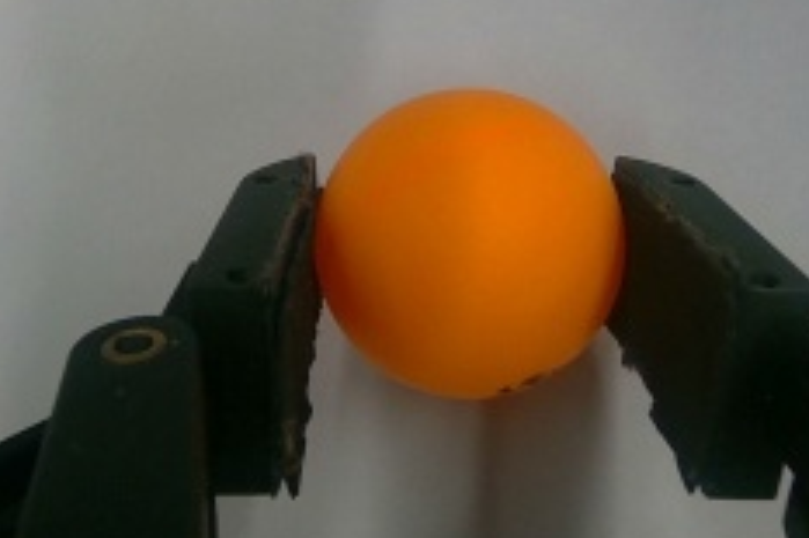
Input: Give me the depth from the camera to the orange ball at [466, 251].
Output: The orange ball at [466, 251] sits about 7.3 centimeters away.
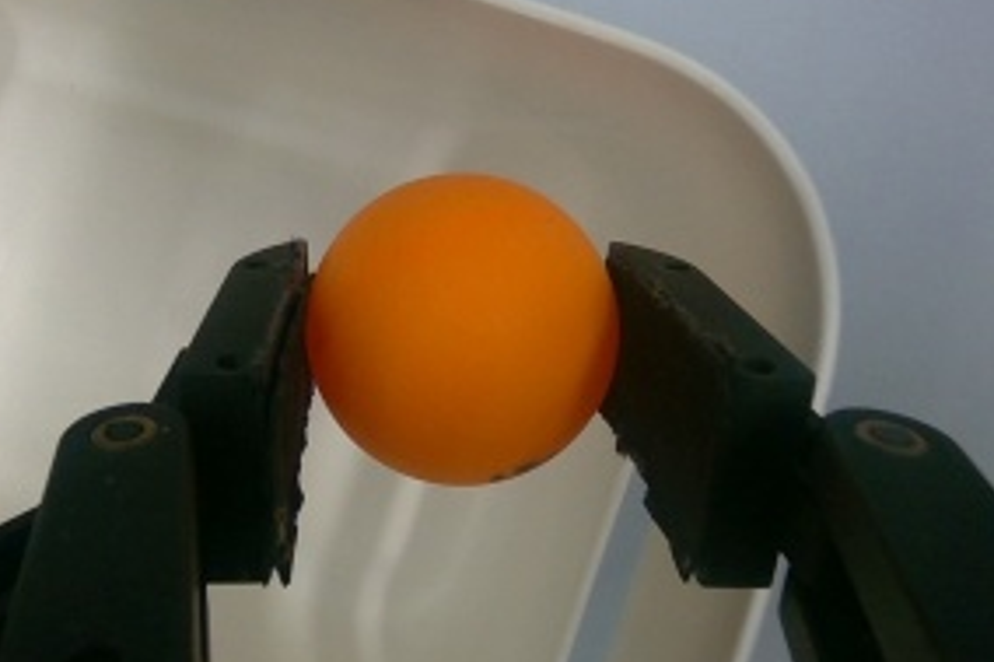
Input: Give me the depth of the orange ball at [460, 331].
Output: The orange ball at [460, 331] sits about 7.9 centimeters away.
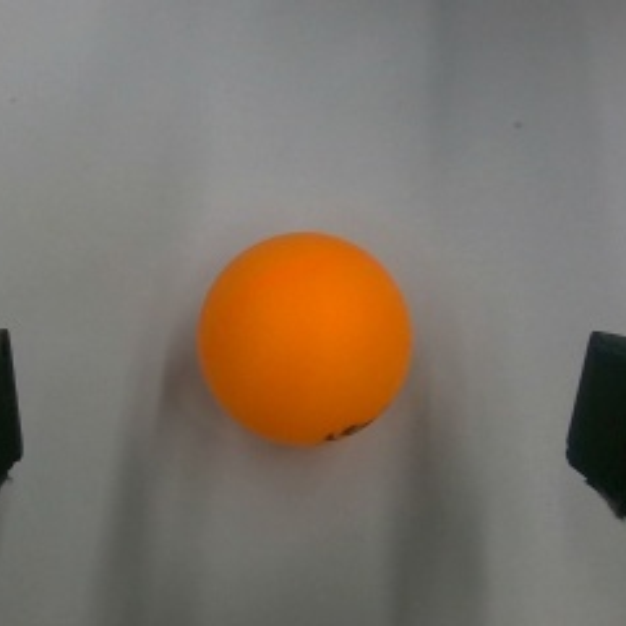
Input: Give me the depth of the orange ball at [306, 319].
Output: The orange ball at [306, 319] sits about 9.3 centimeters away.
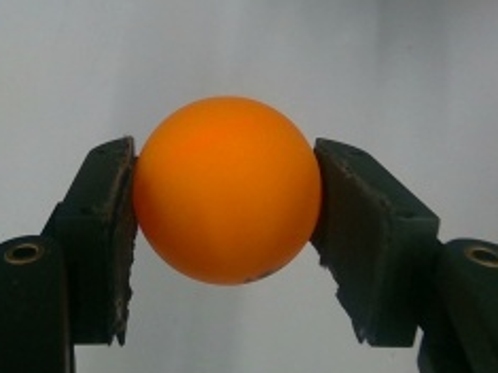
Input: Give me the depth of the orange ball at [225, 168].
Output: The orange ball at [225, 168] sits about 7.5 centimeters away.
